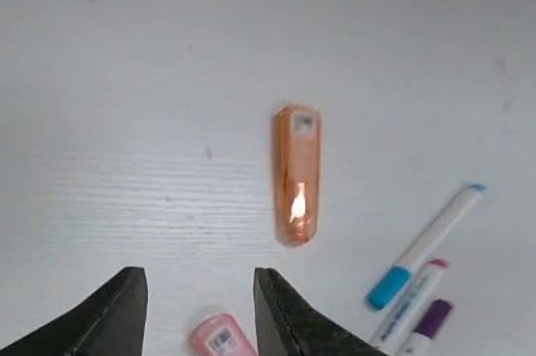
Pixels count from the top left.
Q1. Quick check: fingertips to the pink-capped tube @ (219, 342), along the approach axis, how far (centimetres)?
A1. 4.3

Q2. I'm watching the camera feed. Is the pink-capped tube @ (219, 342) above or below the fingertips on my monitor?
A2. below

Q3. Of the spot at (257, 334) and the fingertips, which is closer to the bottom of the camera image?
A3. the spot at (257, 334)

